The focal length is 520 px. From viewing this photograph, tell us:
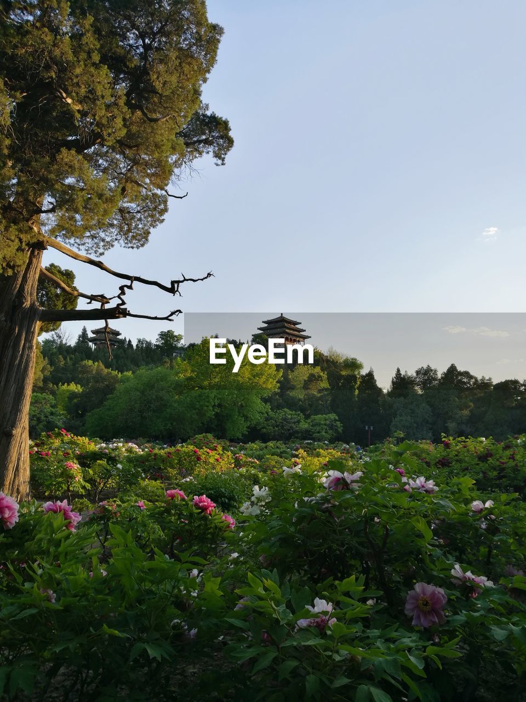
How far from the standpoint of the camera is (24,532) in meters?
1.90

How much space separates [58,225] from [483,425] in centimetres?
1794

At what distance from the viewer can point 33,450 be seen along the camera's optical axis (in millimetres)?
7941

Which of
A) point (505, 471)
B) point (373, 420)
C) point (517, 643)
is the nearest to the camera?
point (517, 643)

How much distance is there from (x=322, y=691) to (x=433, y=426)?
21742mm

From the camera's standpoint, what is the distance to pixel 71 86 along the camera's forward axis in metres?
6.38

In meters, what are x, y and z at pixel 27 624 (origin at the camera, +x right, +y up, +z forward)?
(-0.63, -0.73, 1.38)

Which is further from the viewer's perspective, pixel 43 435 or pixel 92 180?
pixel 43 435

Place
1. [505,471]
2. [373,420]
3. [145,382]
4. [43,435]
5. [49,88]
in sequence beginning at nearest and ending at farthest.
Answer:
[505,471]
[49,88]
[43,435]
[145,382]
[373,420]

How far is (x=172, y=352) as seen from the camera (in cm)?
4319

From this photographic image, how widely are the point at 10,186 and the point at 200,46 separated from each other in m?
3.58

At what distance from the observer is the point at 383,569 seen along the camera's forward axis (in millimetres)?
1635

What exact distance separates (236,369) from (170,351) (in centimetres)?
2376

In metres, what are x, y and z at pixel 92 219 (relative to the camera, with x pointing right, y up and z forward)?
(-2.26, 1.75, 6.86)

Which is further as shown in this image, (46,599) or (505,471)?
(505,471)

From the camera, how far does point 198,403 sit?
18844 millimetres

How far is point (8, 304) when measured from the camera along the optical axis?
6926mm

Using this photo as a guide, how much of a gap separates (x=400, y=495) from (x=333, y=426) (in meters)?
21.2

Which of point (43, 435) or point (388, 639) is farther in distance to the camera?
point (43, 435)

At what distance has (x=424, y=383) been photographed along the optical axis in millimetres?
24328

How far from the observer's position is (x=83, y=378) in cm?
2977

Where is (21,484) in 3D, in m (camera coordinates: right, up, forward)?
(-3.07, -1.69, 6.55)

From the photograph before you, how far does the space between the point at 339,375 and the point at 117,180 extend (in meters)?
22.1
